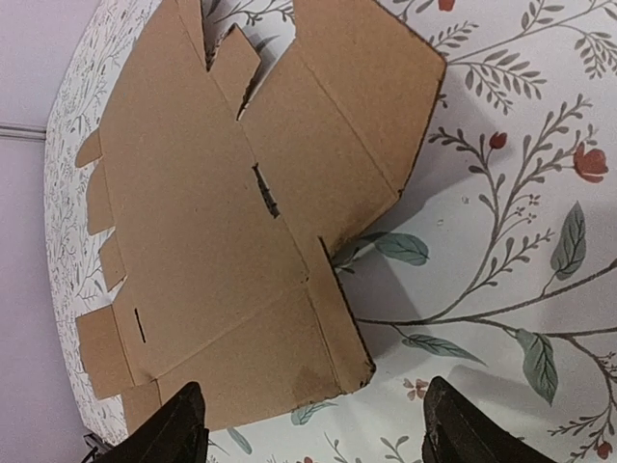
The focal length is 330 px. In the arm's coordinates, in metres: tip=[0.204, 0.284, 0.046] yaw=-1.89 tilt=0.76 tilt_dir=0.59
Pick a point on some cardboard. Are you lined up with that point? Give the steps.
Cardboard: at (229, 211)
Going straight down, the gripper lands at: (355, 371)
Gap right in the image ~ -0.076 m
Gap up in the image ~ 0.063 m
Image right, in the arm's axes = (cos(yaw), sin(yaw)) = (cos(-1.89), sin(-1.89)) = (-0.314, -0.949)
Image up, in the arm's axes = (-sin(yaw), cos(yaw)) = (0.949, -0.314)
Move = gap right * image right + gap up * image up = -0.076 * (-0.314, -0.949) + 0.063 * (0.949, -0.314) = (0.084, 0.052) m
Goal = tip + move = (0.204, 0.284) + (0.084, 0.052) = (0.288, 0.336) m
Length of the move = sqrt(0.084**2 + 0.052**2) = 0.099 m
Lined up (within 0.02 m)? 0.099 >= 0.02, so no
